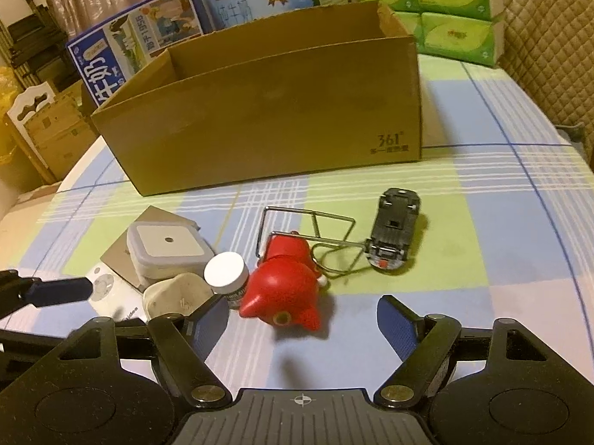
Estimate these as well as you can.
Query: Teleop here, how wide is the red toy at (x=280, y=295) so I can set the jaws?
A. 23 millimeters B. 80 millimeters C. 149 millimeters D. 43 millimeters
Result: D
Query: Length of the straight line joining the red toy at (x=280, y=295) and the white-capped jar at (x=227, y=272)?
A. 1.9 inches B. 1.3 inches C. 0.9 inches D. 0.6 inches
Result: A
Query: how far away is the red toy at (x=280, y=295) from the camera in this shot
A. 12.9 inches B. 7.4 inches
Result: B
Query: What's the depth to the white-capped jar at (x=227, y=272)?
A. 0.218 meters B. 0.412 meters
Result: A
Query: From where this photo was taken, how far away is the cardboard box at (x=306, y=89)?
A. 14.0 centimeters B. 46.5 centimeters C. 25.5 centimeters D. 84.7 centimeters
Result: C
